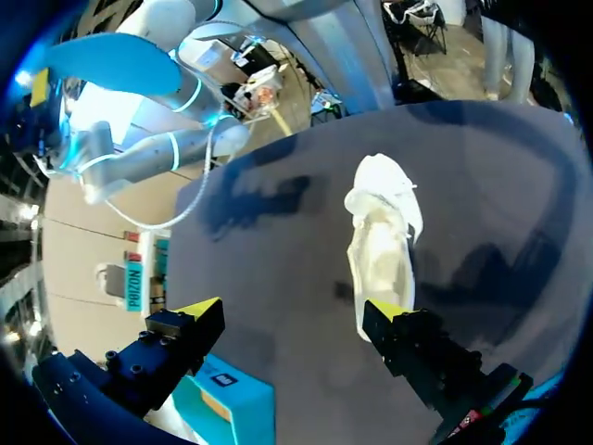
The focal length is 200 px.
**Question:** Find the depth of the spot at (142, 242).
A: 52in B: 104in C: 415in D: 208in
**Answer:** A: 52in

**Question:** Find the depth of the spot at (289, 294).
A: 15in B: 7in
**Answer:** A: 15in

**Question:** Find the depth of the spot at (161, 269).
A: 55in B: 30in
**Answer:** A: 55in

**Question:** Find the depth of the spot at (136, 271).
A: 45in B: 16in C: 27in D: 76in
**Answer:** A: 45in

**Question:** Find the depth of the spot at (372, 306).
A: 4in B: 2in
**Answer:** A: 4in

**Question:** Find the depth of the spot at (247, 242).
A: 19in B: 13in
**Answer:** A: 19in

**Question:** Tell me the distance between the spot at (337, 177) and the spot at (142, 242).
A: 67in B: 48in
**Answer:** A: 67in

